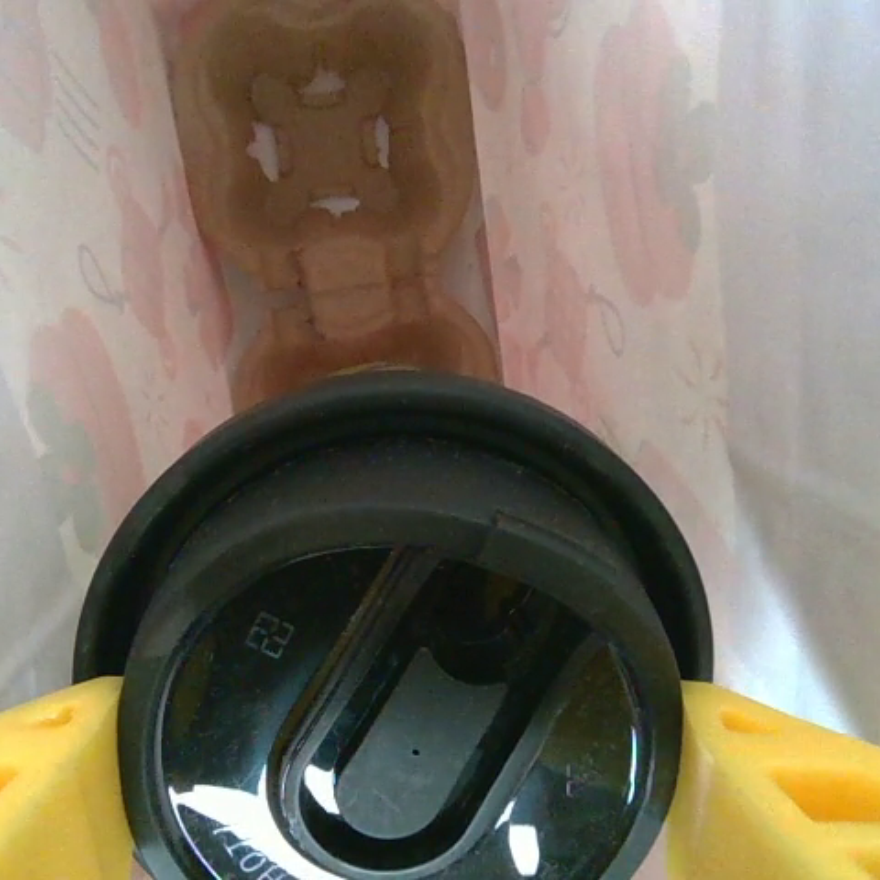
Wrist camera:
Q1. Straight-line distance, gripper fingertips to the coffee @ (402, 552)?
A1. Roughly 1 in

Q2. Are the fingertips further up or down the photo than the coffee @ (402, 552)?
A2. Down

